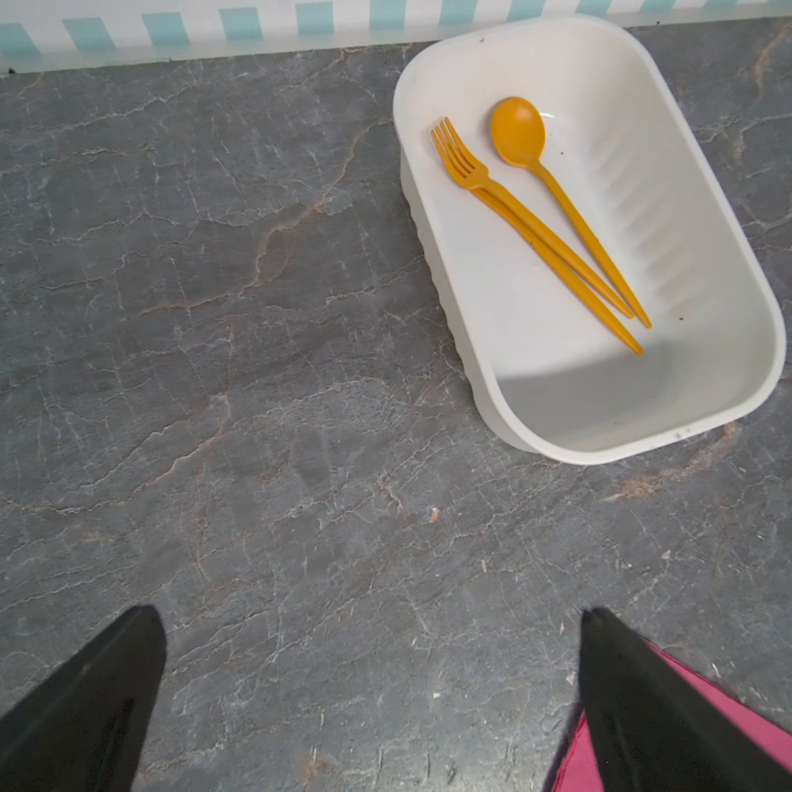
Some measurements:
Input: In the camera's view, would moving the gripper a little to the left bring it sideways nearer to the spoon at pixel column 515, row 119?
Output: no
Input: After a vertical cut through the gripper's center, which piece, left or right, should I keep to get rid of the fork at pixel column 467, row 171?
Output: left
